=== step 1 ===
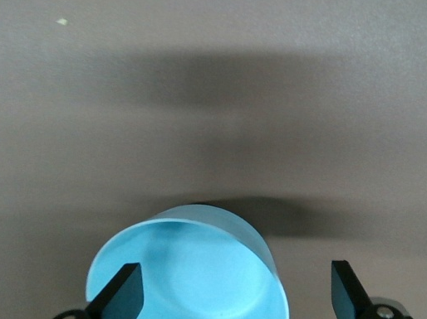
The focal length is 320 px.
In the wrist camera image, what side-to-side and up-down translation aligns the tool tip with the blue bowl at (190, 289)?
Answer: left 39 mm, down 48 mm
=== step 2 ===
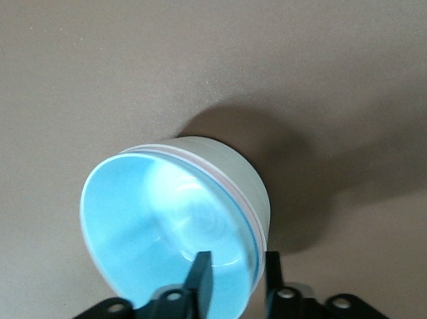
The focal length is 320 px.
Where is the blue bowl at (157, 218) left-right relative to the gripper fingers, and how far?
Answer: left 59 mm
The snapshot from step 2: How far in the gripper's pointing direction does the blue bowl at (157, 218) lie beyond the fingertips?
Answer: 62 mm
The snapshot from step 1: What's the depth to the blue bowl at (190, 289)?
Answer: 235 mm
